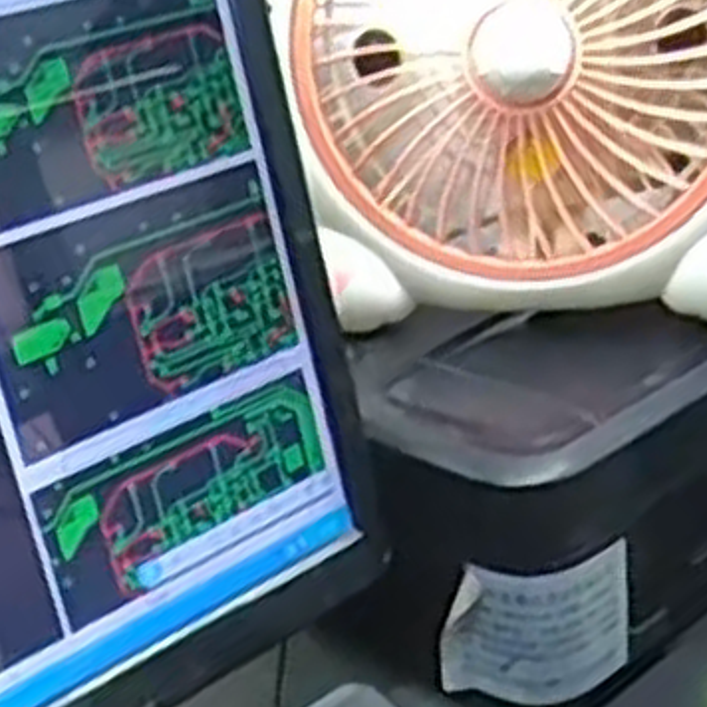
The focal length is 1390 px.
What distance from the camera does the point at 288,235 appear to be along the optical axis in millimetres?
526

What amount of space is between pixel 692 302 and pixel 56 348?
0.292 metres

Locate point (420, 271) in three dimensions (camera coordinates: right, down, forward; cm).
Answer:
(3.0, -3.7, 62.3)

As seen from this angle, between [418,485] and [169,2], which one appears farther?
[418,485]

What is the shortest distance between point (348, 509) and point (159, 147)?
165 mm

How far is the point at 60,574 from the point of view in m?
0.478

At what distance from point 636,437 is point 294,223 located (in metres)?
0.161

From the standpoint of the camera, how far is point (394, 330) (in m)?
0.662

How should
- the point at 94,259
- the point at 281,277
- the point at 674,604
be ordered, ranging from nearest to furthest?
the point at 94,259 < the point at 281,277 < the point at 674,604

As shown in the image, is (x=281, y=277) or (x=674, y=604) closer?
(x=281, y=277)

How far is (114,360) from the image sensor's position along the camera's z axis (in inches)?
18.99

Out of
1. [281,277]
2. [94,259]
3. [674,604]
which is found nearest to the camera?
[94,259]

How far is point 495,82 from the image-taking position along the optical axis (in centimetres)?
56.6

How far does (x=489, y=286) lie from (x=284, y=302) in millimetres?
133

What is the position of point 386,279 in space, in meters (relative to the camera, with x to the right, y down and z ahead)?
(0.015, -0.034, 0.629)

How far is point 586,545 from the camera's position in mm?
553

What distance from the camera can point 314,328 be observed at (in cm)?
53.9

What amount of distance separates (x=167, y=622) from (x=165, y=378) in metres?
0.090

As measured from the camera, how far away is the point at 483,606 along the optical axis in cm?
55.7

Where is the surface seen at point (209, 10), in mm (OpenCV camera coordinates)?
(-51, -121, 492)

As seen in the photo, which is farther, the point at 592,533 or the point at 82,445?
the point at 592,533

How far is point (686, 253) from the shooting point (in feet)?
1.953

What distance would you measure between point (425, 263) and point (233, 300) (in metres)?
0.133
